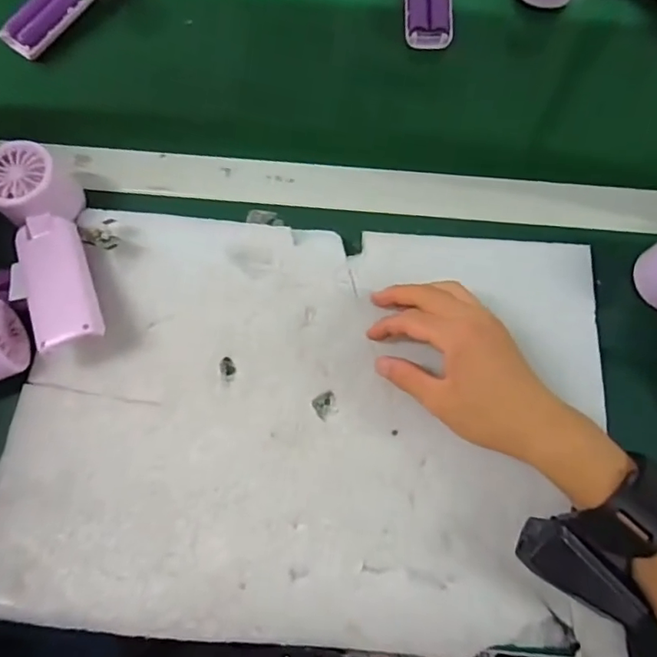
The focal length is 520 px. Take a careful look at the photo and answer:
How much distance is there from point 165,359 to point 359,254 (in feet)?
0.54

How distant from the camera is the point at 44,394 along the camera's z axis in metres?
0.37

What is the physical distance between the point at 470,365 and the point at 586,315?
12.6 cm

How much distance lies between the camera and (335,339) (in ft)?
1.25

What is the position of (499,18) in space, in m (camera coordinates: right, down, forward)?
(0.181, -0.330, 0.520)

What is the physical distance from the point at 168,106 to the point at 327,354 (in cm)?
37.0

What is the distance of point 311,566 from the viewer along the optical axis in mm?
338

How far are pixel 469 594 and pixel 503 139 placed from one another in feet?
1.48

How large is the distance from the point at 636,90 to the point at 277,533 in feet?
1.66

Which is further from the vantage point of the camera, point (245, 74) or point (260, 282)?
point (245, 74)

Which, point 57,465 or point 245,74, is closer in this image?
point 57,465

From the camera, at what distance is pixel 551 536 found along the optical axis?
30.4cm

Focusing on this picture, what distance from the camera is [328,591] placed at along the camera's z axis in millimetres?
332

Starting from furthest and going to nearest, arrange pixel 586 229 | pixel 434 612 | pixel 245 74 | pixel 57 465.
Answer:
pixel 245 74
pixel 586 229
pixel 57 465
pixel 434 612

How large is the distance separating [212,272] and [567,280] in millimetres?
271

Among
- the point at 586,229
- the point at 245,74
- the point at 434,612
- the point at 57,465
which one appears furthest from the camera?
the point at 245,74

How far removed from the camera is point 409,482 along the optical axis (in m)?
0.35

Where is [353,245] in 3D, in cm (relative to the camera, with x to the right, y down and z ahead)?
(2.0, -6.7, 40.4)

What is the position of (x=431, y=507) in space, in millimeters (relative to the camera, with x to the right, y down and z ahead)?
(68, 116, 347)

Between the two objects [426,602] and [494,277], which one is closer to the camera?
[426,602]

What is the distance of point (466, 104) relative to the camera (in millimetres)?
565

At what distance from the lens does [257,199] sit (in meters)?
0.43

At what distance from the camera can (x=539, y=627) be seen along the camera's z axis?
0.33 m
